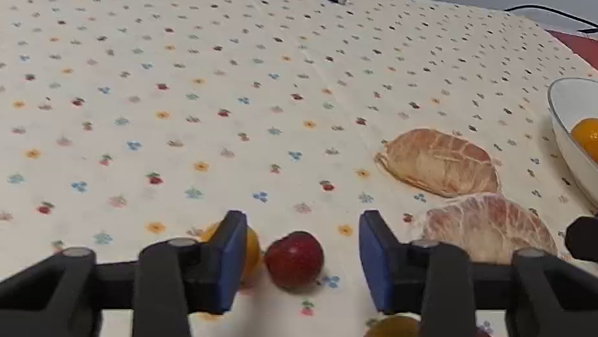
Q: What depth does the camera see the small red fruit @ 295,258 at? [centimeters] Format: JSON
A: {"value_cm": 18.5}
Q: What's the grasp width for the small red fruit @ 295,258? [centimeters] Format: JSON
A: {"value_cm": 2.3}
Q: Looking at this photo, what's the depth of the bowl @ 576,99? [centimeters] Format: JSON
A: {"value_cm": 36.4}
